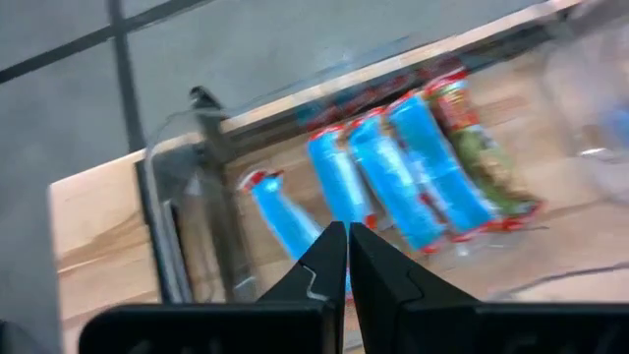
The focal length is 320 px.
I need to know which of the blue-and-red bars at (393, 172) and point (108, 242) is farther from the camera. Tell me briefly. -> Of the blue-and-red bars at (393, 172) and point (108, 242), the camera is farther from point (108, 242).
